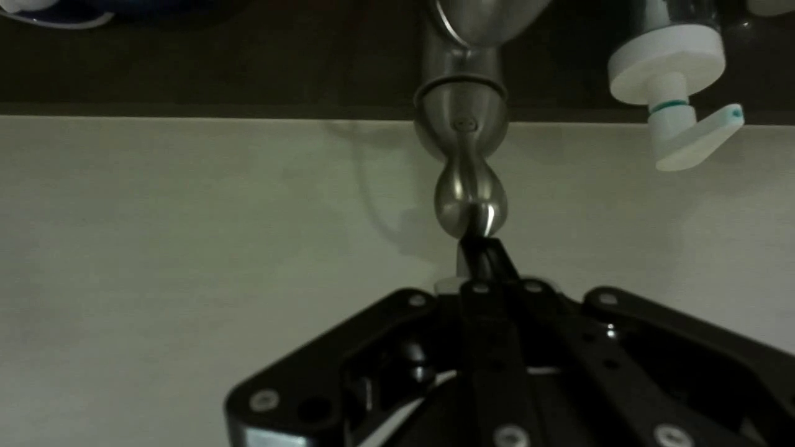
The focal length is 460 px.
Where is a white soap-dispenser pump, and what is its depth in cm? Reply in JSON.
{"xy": [666, 64], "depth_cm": 25.0}
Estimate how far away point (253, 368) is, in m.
0.364
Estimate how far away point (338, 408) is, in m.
0.086
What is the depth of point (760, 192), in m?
0.345
